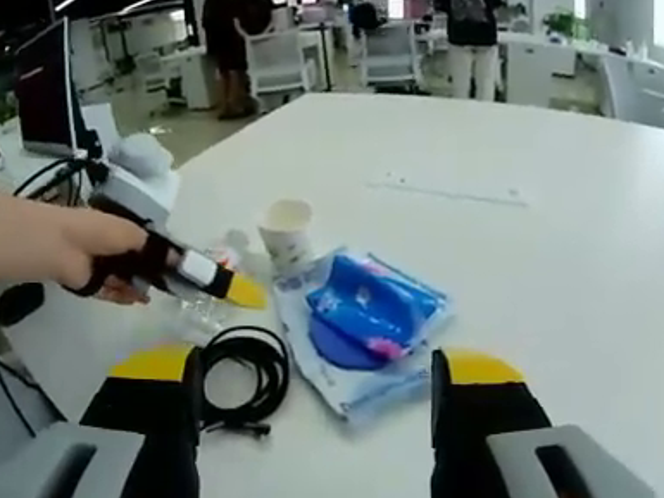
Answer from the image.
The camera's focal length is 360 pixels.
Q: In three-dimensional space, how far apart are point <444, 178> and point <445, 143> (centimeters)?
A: 17.3 cm
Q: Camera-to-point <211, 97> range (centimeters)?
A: 393.7 cm
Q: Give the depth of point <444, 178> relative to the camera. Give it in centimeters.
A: 63.3 cm
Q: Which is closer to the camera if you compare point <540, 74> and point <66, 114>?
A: point <66, 114>
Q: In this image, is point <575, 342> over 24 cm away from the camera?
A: yes
